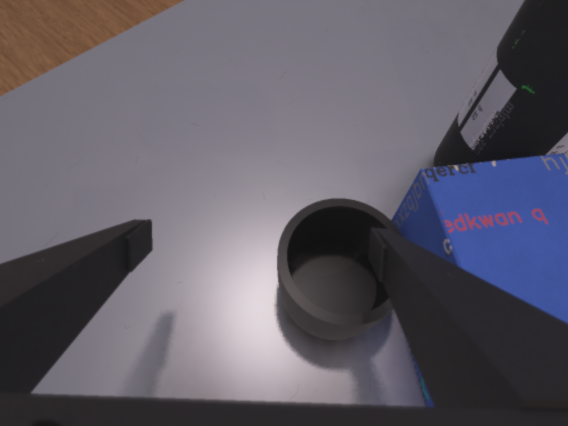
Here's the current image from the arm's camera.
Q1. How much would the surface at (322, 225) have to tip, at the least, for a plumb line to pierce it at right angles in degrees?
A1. 87°

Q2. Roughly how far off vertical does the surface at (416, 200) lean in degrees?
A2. 0°

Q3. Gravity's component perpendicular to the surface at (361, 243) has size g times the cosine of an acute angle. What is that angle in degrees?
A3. 85°

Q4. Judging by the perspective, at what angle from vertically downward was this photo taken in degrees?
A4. 28°

